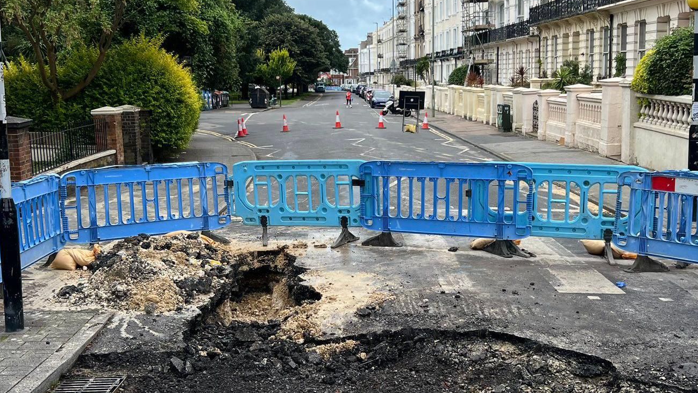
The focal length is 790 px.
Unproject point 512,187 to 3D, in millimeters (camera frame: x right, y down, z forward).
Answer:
(2188, -127, 10600)

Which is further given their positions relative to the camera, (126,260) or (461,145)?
(461,145)

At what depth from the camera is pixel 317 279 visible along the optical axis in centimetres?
923

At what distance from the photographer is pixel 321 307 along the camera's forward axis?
26.2 feet

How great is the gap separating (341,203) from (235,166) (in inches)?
108

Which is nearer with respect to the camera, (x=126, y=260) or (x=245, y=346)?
(x=245, y=346)

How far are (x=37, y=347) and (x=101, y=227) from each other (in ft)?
12.3

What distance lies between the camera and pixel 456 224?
416 inches

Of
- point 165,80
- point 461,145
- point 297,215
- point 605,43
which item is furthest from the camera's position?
point 605,43

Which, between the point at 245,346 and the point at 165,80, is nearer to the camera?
the point at 245,346

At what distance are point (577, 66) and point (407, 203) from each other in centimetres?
2494

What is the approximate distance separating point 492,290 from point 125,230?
5.07 metres

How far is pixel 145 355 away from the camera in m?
6.84

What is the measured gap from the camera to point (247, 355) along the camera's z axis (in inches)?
268

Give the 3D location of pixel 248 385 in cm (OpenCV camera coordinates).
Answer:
(-78, 146, 618)

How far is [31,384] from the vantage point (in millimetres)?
6025

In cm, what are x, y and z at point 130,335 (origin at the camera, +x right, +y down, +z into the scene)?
(-200, 127, 732)

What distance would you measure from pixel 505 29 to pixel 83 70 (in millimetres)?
35935

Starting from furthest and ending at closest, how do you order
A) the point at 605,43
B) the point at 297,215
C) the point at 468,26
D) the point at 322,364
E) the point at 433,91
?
the point at 468,26 > the point at 433,91 > the point at 605,43 > the point at 297,215 > the point at 322,364

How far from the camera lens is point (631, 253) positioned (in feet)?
33.2

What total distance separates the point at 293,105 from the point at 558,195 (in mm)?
52627

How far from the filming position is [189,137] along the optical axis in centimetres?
2210

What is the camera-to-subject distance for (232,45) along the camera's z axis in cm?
4410
